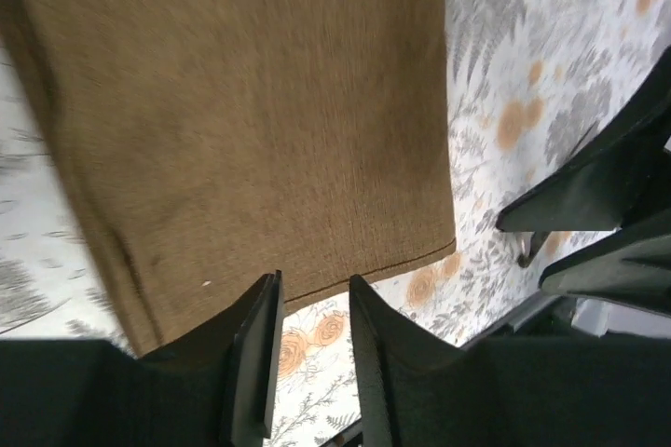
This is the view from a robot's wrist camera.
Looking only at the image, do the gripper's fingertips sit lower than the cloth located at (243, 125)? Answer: yes
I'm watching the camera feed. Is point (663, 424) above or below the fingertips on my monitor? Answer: below
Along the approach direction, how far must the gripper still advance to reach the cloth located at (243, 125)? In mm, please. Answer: 98 mm
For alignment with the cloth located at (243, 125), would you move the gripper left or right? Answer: left
